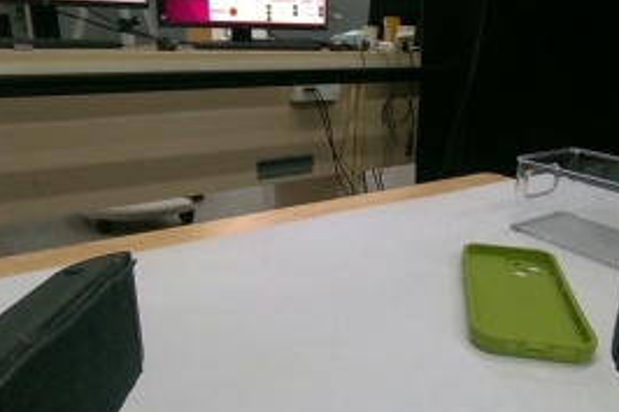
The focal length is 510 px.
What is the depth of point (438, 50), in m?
1.54
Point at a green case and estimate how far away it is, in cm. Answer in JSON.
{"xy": [529, 322], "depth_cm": 34.5}
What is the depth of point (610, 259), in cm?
43.8
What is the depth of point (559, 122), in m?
1.22
